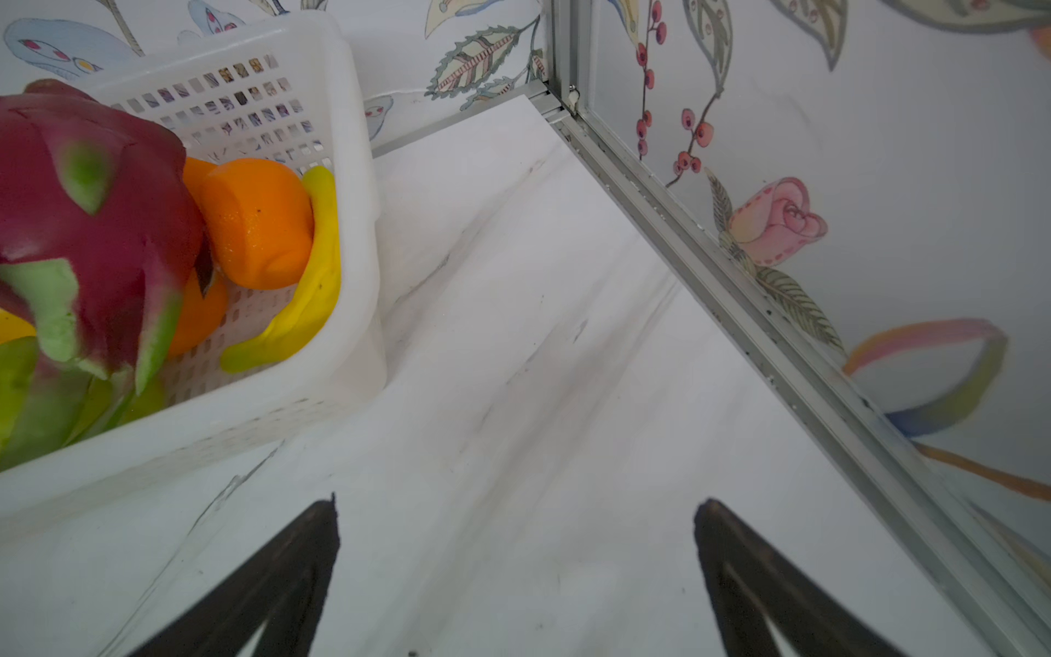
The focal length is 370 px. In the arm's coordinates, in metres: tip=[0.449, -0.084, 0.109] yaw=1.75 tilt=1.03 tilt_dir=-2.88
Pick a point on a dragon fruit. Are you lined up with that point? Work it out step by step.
Dragon fruit: pixel (85, 226)
Spot straight below the gripper: (541, 542)
Gap right in the picture ~ -0.172 m
Gap up in the picture ~ 0.097 m
Picture right, in the arm's axes = (cos(yaw), sin(yaw)) = (cos(1.75), sin(1.75)) = (-0.178, 0.984)
Picture up, in the arm's axes = (-sin(yaw), cos(yaw)) = (-0.984, -0.178)
Move = gap right * picture right + gap up * picture up = -0.172 * (-0.178, 0.984) + 0.097 * (-0.984, -0.178) = (-0.065, -0.187) m
Goal = tip + move = (0.449, -0.084) + (-0.065, -0.187) = (0.384, -0.271) m
Distance to move = sqrt((-0.065)**2 + (-0.187)**2) = 0.198 m
Lined up (within 0.02 m)? 0.198 >= 0.02, so no
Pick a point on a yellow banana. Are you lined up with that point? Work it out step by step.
Yellow banana: pixel (307, 296)
Spot straight below the gripper: (541, 542)
Gap right in the picture ~ -0.128 m
Gap up in the picture ~ 0.112 m
Picture right, in the arm's axes = (cos(yaw), sin(yaw)) = (cos(1.75), sin(1.75)) = (-0.178, 0.984)
Picture up, in the arm's axes = (-sin(yaw), cos(yaw)) = (-0.984, -0.178)
Move = gap right * picture right + gap up * picture up = -0.128 * (-0.178, 0.984) + 0.112 * (-0.984, -0.178) = (-0.087, -0.146) m
Goal = tip + move = (0.449, -0.084) + (-0.087, -0.146) = (0.362, -0.230) m
Distance to move = sqrt((-0.087)**2 + (-0.146)**2) = 0.170 m
Lined up (within 0.02 m)? 0.170 >= 0.02, so no
